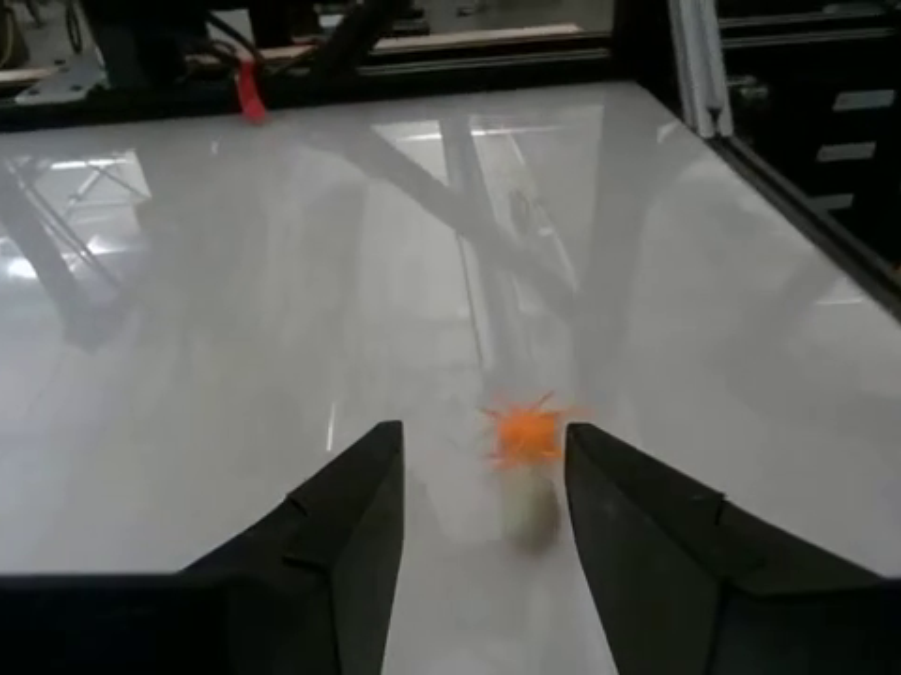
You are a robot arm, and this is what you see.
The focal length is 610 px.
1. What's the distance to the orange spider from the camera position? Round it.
approximately 19 centimeters
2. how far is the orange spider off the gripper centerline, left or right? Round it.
right 2 centimeters
